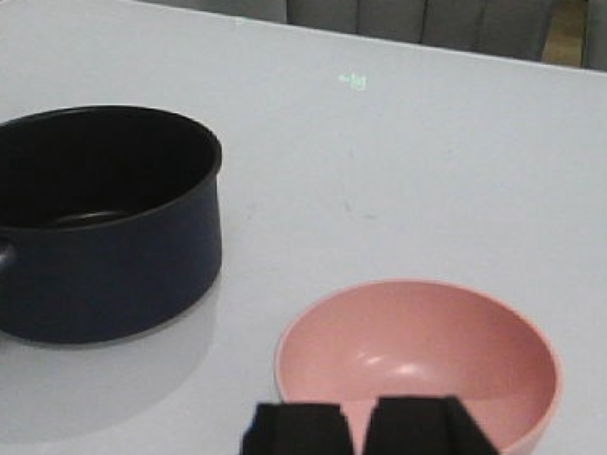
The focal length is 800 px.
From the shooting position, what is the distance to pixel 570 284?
52.2 cm

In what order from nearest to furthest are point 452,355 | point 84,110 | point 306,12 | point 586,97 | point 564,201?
1. point 452,355
2. point 84,110
3. point 564,201
4. point 586,97
5. point 306,12

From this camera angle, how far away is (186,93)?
0.823 meters

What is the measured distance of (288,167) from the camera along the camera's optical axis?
0.674 m

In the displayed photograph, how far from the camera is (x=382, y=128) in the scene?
74.1cm

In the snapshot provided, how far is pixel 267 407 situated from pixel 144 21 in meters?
0.979

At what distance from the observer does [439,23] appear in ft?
4.606

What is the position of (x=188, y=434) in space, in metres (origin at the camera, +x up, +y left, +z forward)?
(-0.107, 0.059, 0.414)

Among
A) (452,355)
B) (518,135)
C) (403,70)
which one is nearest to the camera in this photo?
(452,355)

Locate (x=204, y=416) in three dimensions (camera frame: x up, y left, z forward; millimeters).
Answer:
(-101, 52, 425)

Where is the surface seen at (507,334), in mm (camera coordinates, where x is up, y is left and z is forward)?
(-54, -103, 399)

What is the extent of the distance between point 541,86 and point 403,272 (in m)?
0.380

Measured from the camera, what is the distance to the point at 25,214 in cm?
56.0

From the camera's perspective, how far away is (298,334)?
16.00 inches

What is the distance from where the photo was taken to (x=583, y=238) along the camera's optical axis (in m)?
0.569

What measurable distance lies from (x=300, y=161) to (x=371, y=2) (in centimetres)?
83.1

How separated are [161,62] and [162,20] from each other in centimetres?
15.7

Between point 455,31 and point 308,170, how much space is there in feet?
2.667

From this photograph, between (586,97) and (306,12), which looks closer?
(586,97)

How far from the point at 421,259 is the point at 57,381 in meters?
0.248

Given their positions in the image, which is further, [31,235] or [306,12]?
[306,12]

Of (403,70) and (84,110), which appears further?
(403,70)

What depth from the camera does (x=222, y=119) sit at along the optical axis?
30.12 inches
